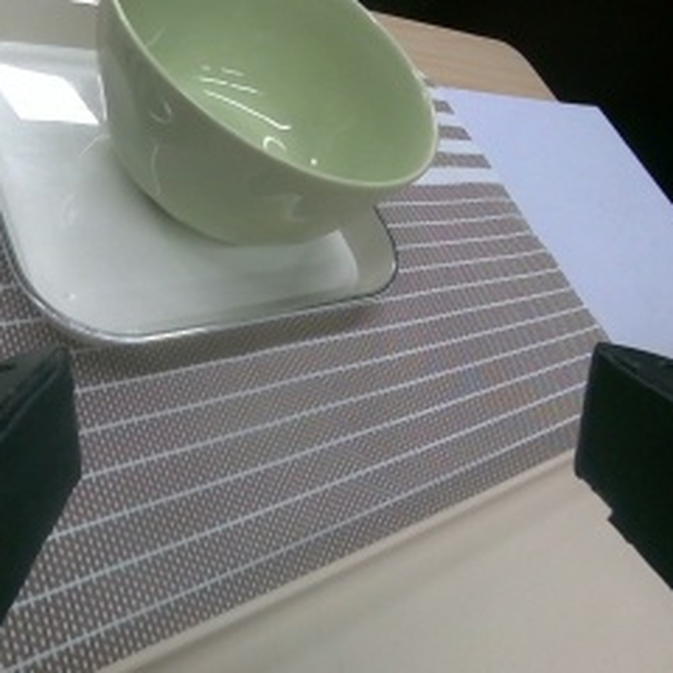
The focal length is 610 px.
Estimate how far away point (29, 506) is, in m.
0.076
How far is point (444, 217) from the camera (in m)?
0.317
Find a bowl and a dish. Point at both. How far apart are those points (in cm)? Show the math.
Bowl: at (276, 133), depth ~ 26.1 cm
Dish: at (130, 281), depth ~ 20.3 cm
Gap across the image ~ 8.5 cm
Depth gap = 26.1 - 20.3 = 5.8 cm
Straight-line distance = sqrt(gap across the image**2 + depth gap**2) = sqrt(8.5**2 + 5.8**2) = 10.3 cm
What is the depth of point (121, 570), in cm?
15.9
